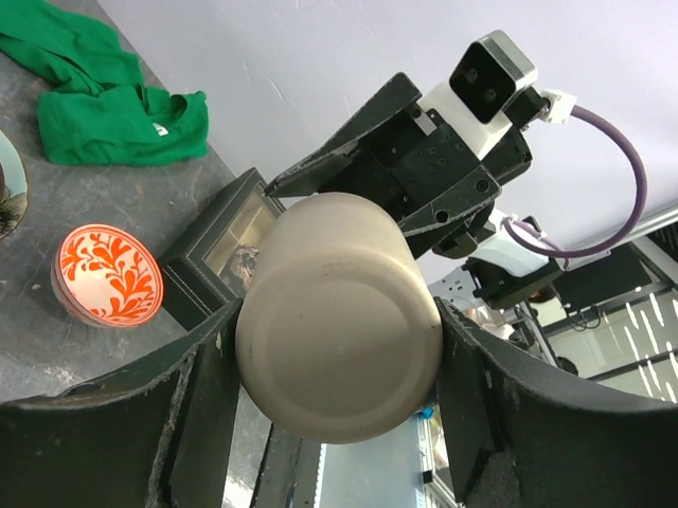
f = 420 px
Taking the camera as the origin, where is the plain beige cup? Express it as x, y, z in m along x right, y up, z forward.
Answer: (-0.001, -0.022, 0.118)
